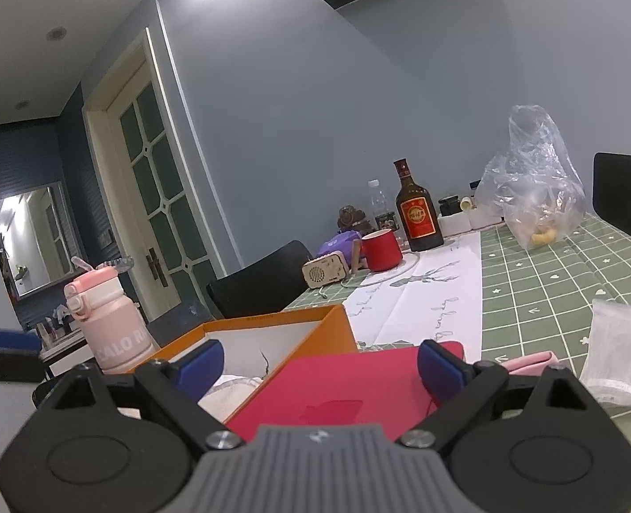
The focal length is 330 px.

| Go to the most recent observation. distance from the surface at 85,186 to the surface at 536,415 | 2.453 m |
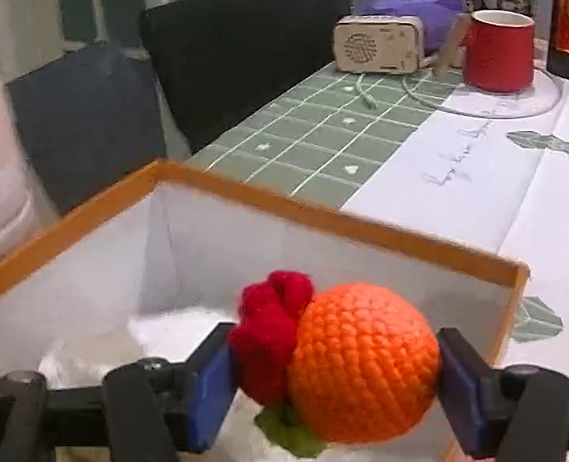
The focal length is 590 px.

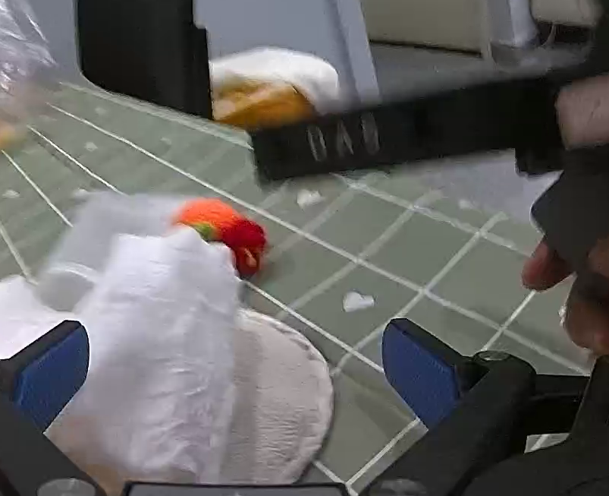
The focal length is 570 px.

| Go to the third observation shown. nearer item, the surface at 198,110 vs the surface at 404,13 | the surface at 198,110 |
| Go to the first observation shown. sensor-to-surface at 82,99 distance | 1.615 m |
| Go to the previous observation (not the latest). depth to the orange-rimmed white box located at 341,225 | 0.277 m |
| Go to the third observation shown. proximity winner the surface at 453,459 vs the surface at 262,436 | the surface at 453,459 |
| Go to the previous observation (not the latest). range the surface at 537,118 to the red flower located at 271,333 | 0.596 m |
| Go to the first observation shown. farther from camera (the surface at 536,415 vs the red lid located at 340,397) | the red lid located at 340,397 |
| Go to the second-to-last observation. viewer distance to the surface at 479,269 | 0.246 m |
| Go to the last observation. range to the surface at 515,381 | 0.093 m |
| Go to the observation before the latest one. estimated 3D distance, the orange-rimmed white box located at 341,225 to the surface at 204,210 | 0.082 m |
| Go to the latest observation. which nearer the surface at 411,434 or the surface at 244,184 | the surface at 411,434 |
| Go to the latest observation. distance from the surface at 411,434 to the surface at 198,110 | 0.524 m |
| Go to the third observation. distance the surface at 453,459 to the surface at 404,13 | 2.840 m |
